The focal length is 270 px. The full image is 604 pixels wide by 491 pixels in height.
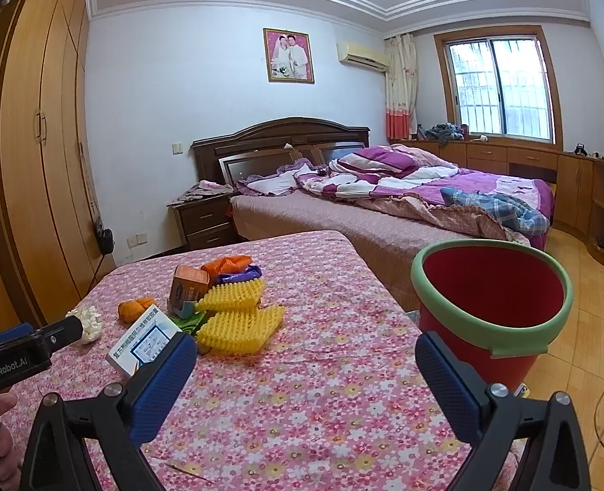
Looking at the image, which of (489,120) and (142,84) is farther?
(489,120)

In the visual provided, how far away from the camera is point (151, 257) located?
2.033 m

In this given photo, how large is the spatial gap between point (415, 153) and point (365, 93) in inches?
70.03

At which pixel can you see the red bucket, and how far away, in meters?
[492,299], 0.384 meters

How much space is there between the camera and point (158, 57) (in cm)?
163.3

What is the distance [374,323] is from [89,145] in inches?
92.77

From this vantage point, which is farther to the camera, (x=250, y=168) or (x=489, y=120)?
(x=489, y=120)

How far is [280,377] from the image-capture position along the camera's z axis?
0.218 m

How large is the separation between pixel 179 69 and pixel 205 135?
69.6 centimetres

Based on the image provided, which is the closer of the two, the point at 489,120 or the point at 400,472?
the point at 400,472

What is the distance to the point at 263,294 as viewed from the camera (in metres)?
0.366

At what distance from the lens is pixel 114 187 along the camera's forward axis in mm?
1728

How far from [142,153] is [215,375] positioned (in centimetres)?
218.5

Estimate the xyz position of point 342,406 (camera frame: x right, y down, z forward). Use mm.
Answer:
(31, 124, 178)

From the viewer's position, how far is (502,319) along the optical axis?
37.2 centimetres

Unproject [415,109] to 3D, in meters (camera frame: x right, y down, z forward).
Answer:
(1.604, -1.957, 3.187)

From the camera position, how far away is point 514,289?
1.131ft

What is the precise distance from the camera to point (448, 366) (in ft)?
0.249
